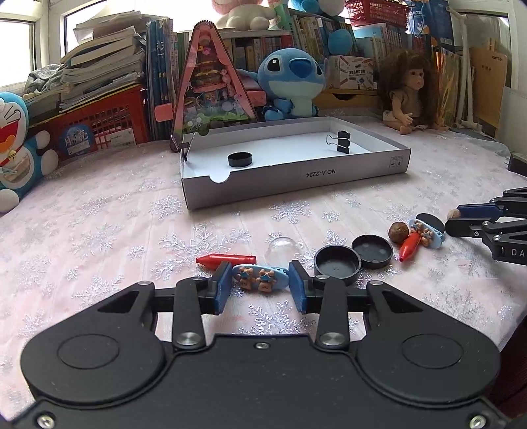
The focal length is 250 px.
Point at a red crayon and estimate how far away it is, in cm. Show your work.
Location: (211, 261)
Edge pixels: (199, 263), (253, 255)
Apparent size = sqrt((253 - 199)^2 + (263 - 255)^2) = 55 px
Real size: about 4.1 cm
Distance from the camera = focal length * real size / apparent size = 250 * 4.1 / 55 = 18.6 cm
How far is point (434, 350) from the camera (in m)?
0.04
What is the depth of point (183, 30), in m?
0.57
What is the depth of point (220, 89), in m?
0.43
